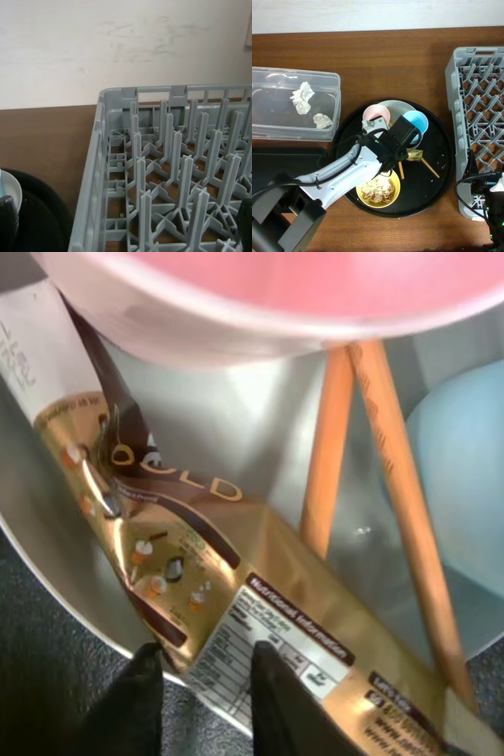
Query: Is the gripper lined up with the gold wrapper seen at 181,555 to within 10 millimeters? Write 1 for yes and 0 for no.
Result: 0
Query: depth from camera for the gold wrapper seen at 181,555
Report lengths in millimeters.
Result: 91 millimeters from the camera.
